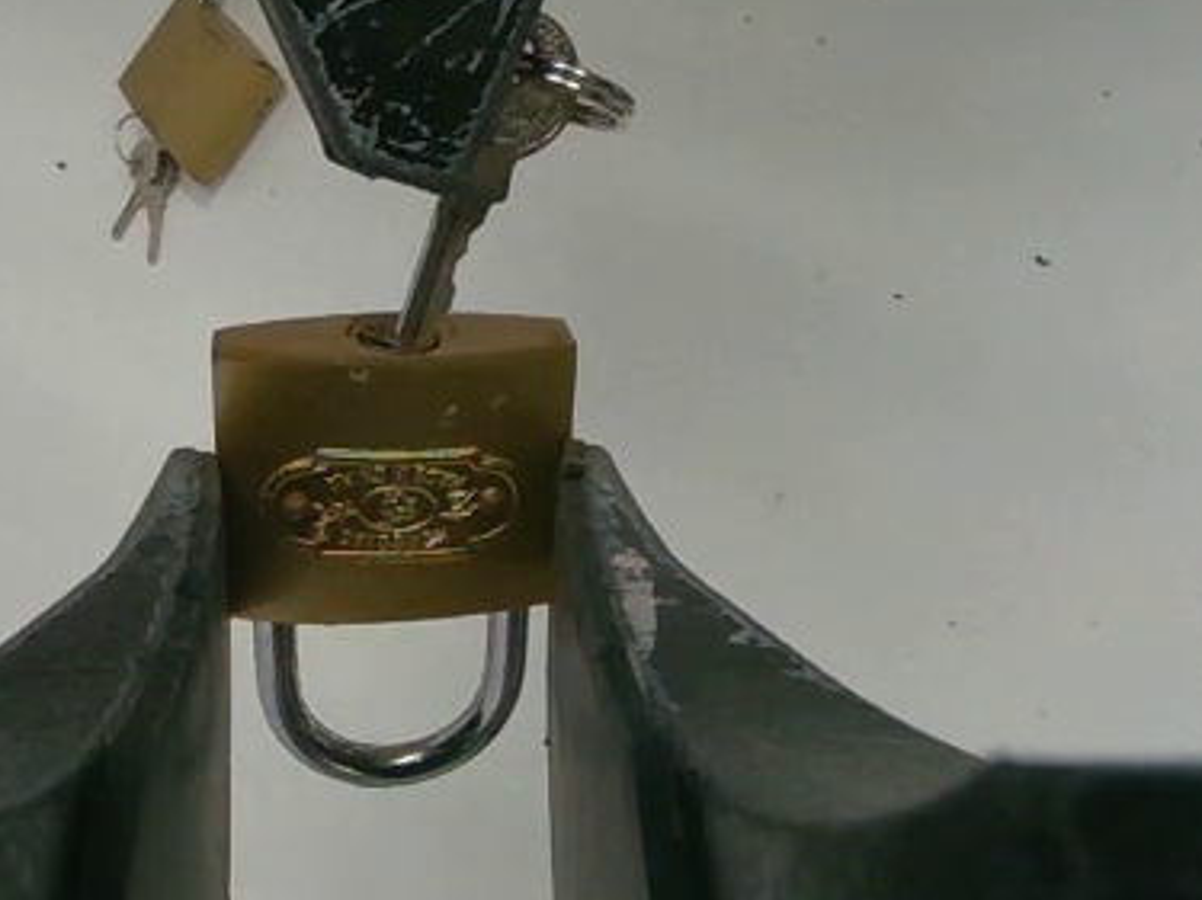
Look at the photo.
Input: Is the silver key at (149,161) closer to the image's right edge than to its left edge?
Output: No
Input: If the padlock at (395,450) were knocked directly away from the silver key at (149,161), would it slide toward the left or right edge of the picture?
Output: Right
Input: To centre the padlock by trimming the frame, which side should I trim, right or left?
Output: Right
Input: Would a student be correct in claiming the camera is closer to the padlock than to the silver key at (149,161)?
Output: Yes
